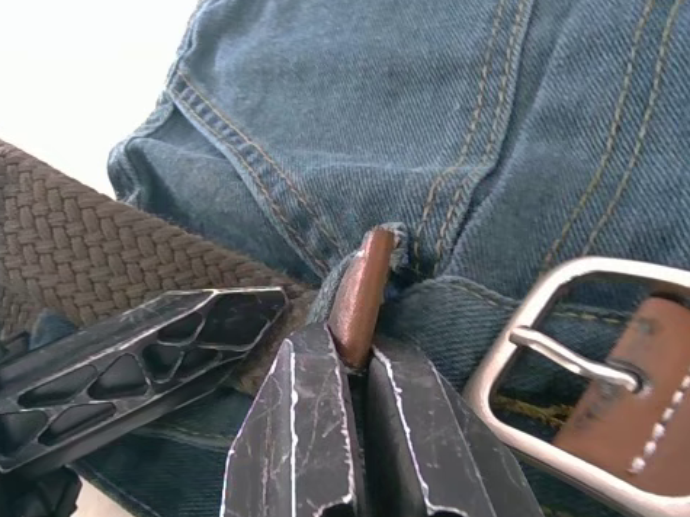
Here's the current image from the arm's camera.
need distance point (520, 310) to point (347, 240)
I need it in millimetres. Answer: They're about 52 millimetres apart.
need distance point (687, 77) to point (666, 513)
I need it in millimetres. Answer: They're about 92 millimetres apart.
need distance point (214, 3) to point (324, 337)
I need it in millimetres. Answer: They're about 219 millimetres apart.
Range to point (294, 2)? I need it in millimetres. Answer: 230 millimetres.
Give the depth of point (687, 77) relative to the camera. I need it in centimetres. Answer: Close to 12.7 centimetres.
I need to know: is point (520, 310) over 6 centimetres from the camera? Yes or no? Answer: Yes.
